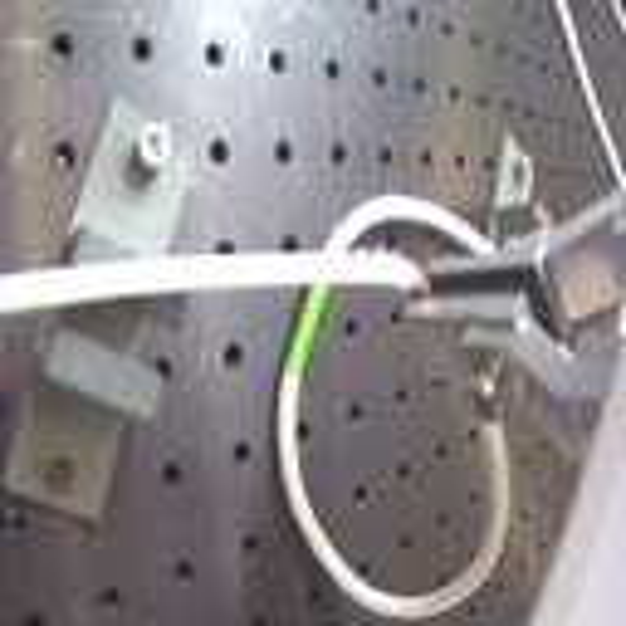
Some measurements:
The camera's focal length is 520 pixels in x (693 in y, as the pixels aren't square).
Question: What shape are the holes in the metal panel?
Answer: Round

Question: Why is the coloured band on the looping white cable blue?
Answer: The band on that cable is actually green, not blue.

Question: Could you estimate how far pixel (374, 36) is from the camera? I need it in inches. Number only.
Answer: 7.9

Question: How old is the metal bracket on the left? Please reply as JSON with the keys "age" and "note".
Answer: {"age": null, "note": "The bracket's age can't be told from the photo."}

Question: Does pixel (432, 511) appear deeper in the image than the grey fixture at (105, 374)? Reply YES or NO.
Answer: YES

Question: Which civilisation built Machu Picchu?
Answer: The Inca

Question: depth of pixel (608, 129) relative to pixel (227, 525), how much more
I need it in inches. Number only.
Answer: 8.0

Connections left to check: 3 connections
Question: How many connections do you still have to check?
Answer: 3 connections

